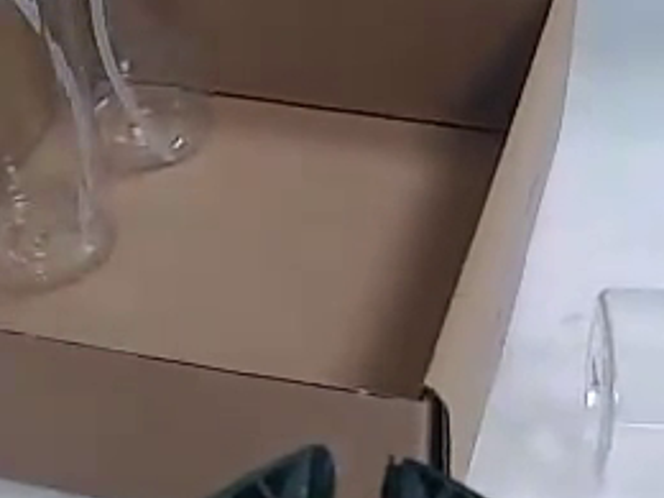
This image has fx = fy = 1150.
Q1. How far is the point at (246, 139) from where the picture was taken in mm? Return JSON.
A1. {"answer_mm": 381}

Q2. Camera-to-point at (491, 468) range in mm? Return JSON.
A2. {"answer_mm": 271}

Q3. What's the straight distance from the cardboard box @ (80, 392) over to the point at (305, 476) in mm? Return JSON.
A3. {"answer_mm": 125}

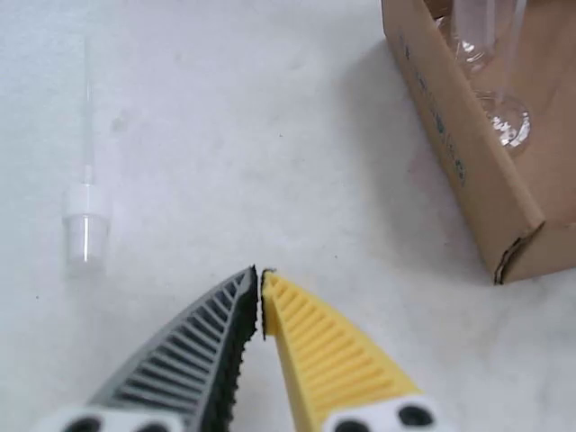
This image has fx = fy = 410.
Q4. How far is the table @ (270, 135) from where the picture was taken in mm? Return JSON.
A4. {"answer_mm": 256}

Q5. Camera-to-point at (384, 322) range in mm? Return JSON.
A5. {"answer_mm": 191}

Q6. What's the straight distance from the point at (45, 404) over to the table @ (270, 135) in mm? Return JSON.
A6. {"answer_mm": 189}

